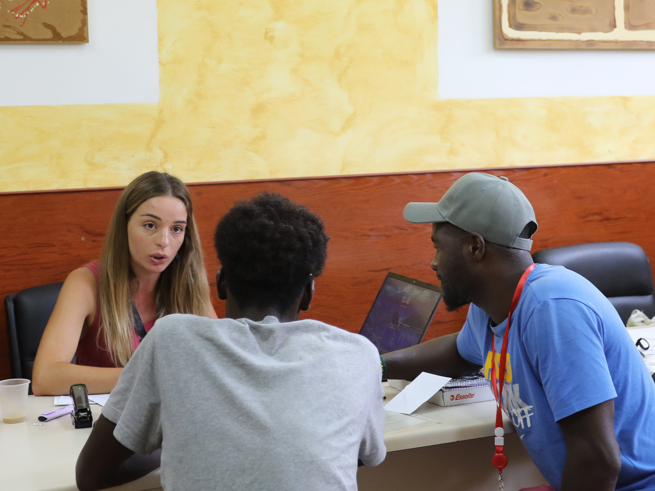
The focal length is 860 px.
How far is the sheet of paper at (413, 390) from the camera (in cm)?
195.6
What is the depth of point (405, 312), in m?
2.16
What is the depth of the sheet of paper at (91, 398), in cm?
198.4
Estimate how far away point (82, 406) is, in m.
1.83
